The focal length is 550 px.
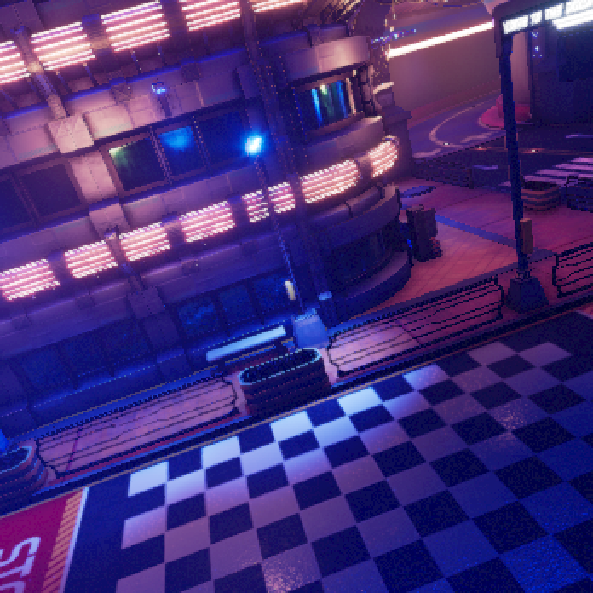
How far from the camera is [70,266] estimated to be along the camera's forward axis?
15.3 metres

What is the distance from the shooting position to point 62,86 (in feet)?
49.8

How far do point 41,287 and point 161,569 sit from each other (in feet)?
29.1

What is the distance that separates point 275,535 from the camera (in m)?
9.67

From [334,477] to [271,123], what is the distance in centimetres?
998

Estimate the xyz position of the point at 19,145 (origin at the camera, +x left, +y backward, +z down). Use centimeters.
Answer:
(699, -1518, -365)

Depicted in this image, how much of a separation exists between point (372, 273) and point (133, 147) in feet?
27.0

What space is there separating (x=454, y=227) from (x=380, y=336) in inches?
407

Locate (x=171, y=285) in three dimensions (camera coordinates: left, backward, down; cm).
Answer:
(368, -1678, -19)

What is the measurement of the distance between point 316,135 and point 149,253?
600cm

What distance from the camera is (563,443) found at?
32.1ft

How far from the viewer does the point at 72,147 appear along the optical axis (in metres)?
15.3

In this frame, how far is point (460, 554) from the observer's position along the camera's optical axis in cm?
803

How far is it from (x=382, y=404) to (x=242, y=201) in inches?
268

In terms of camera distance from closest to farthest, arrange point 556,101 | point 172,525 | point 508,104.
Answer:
point 172,525 < point 508,104 < point 556,101

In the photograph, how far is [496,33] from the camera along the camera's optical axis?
13.3 meters

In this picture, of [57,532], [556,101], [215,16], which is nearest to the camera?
[57,532]

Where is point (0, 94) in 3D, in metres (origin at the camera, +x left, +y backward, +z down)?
(7.12, -14.74, -4.71)

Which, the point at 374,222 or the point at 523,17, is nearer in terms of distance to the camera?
the point at 523,17

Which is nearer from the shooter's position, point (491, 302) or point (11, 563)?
point (11, 563)

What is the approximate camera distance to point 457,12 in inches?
2986

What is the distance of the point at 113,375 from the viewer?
681 inches
